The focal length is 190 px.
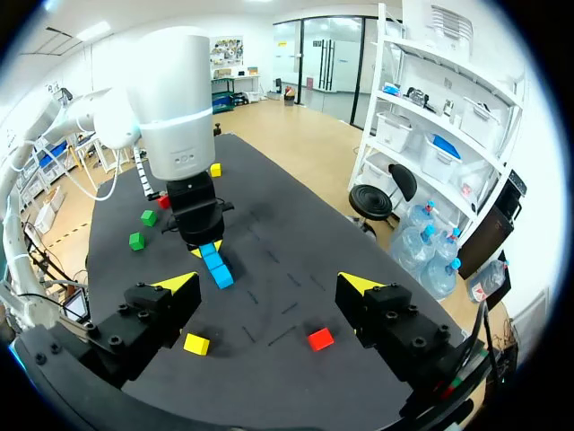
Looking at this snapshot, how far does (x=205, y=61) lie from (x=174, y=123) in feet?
0.249

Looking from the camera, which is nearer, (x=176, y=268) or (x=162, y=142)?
(x=162, y=142)

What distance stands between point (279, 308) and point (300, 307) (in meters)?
0.039

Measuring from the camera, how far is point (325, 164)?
202.7cm

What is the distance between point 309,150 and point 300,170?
478 mm

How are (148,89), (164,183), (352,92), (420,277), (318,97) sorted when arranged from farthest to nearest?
1. (318,97)
2. (352,92)
3. (420,277)
4. (164,183)
5. (148,89)

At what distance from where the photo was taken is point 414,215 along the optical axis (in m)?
0.951

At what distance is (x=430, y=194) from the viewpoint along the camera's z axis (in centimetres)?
115.2

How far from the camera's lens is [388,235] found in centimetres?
131.1

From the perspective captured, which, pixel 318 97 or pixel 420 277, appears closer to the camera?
pixel 420 277

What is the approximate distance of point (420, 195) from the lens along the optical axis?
4.051ft

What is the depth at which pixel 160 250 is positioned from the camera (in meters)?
0.381

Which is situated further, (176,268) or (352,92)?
(352,92)

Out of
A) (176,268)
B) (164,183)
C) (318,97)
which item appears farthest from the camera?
(318,97)

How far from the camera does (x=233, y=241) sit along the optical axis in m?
0.410

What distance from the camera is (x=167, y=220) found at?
447mm

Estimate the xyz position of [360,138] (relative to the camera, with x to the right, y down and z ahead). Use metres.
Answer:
(1.342, -1.118, 2.643)

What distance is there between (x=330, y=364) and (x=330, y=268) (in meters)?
0.196

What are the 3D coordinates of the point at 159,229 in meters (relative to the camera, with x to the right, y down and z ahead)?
(-0.300, 0.052, 0.424)

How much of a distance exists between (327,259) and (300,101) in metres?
4.177

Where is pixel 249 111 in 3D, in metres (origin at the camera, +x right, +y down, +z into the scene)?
(-0.503, -1.934, 3.389)

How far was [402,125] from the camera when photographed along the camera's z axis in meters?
1.005

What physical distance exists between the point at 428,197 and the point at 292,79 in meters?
3.666
